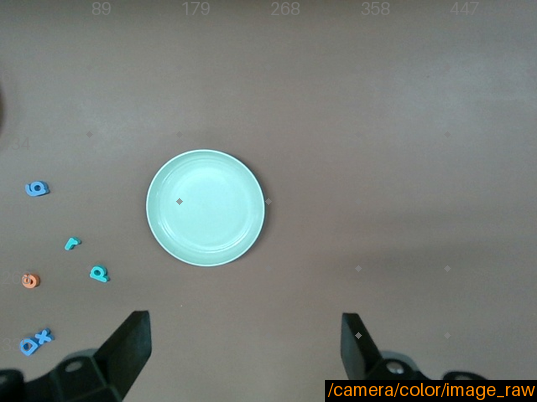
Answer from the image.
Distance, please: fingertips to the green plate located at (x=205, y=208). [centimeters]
41.5 centimeters
